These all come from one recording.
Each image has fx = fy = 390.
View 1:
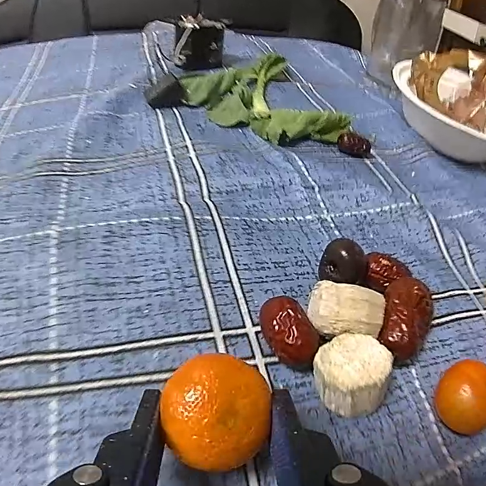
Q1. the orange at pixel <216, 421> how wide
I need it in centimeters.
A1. 3.3 cm

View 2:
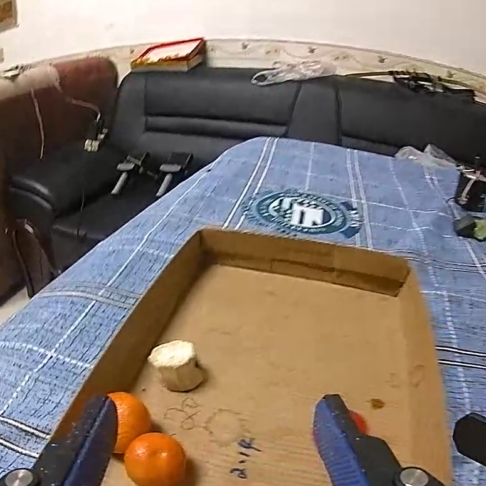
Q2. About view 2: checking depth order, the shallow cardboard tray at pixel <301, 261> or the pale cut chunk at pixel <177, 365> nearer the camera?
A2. the pale cut chunk

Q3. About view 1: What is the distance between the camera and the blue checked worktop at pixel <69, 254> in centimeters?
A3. 18.5 cm

